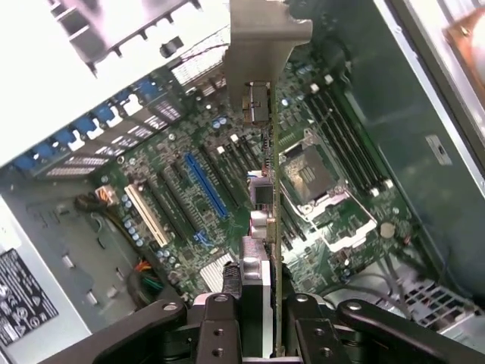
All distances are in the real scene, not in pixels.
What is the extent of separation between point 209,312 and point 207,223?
282 millimetres

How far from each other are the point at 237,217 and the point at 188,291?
115mm

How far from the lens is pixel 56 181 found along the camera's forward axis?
30.6 cm

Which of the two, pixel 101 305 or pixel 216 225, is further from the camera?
pixel 216 225

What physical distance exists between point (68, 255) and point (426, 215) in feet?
1.26

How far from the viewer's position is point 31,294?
23.2cm

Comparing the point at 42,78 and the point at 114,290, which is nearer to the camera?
the point at 114,290

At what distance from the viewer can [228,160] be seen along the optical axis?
0.37 meters

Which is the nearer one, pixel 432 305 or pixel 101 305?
pixel 101 305

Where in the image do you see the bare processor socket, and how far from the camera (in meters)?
[307, 174], 0.374 meters

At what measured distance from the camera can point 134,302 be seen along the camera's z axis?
31.2 centimetres

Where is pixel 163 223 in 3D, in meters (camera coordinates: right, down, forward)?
(-0.099, 0.048, 0.376)

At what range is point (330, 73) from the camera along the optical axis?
36.7 cm

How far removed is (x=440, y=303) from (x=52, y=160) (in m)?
0.44

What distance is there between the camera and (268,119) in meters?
0.12

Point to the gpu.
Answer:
[273, 189]

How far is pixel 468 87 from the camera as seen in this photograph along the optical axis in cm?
40.0

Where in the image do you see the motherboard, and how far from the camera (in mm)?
[318,220], 376 mm

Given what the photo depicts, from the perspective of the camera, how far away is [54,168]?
0.908ft

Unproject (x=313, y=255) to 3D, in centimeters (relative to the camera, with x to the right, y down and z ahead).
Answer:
(9.1, 8.9, 38.0)
